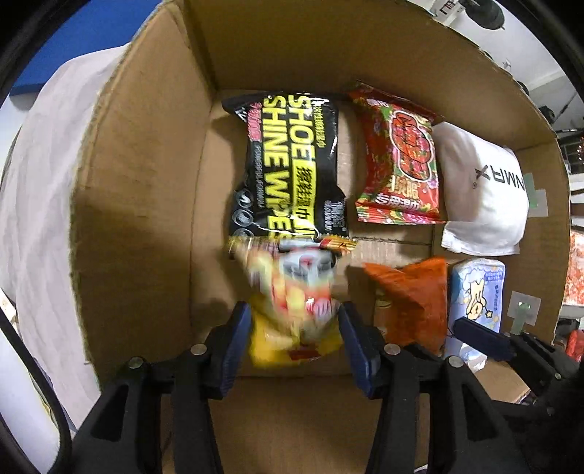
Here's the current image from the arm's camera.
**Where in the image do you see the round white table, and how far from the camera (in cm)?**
The camera can't see the round white table from here.

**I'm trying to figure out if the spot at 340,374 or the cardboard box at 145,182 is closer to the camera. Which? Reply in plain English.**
The cardboard box at 145,182, I think.

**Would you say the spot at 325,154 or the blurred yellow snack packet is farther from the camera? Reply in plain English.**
Farther: the spot at 325,154

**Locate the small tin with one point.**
I don't see any small tin in this image.

